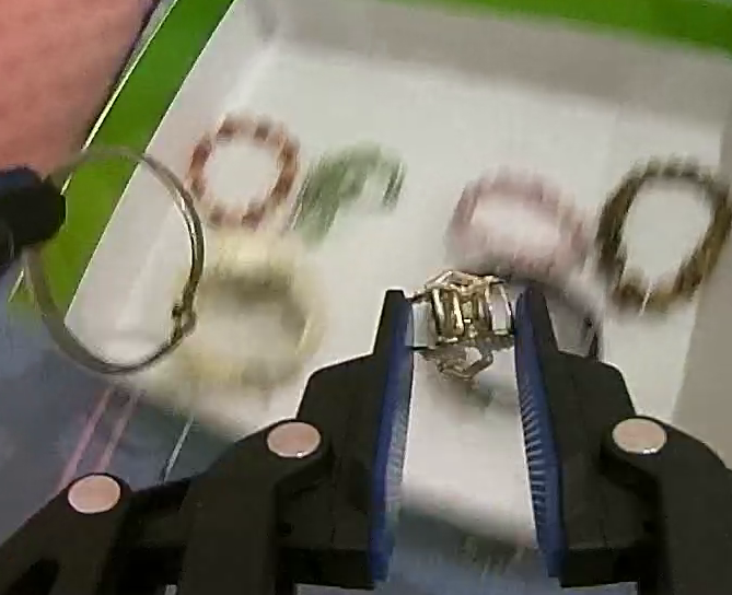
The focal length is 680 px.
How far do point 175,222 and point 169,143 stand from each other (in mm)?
39

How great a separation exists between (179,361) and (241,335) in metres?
0.03

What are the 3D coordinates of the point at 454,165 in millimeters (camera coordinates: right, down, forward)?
(40, -60, 302)

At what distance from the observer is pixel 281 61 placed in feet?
1.14

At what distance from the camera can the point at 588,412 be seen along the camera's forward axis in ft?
0.29

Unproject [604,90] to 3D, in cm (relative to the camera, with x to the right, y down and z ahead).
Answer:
(11.0, -9.4, 28.8)

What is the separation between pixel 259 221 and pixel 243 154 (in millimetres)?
40

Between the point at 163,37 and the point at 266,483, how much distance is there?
0.26 meters

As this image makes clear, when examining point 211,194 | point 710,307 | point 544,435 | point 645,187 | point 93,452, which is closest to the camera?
point 544,435

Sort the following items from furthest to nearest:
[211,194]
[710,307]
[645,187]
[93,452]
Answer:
[211,194], [93,452], [645,187], [710,307]

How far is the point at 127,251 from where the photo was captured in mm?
310

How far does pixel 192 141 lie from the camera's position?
33.0 centimetres

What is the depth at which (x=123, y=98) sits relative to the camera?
272 millimetres

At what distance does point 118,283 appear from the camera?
31.1 cm

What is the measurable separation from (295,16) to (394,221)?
129mm

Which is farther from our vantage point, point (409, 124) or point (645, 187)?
point (409, 124)

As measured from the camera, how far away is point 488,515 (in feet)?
0.62

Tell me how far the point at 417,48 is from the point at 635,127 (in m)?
0.11

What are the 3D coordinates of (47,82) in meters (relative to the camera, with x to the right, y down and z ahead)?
(-0.172, -0.102, 0.315)

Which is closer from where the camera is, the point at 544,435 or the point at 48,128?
the point at 544,435

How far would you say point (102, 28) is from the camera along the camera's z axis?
33.7 centimetres

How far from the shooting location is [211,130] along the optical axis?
33.7cm

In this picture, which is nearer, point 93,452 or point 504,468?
point 504,468
